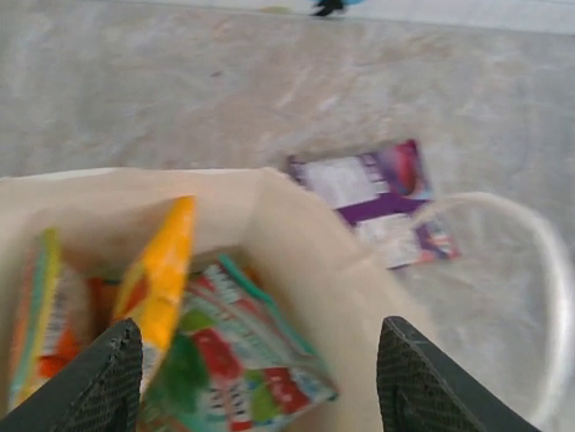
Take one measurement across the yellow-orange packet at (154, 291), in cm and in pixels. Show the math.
Actual size ≈ 3.6 cm
Edges: (120, 282), (182, 299)
Apparent size = sqrt((182 - 120)^2 + (299 - 282)^2) = 64 px
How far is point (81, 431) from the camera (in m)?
0.066
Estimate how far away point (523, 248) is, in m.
0.514
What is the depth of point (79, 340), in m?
0.264
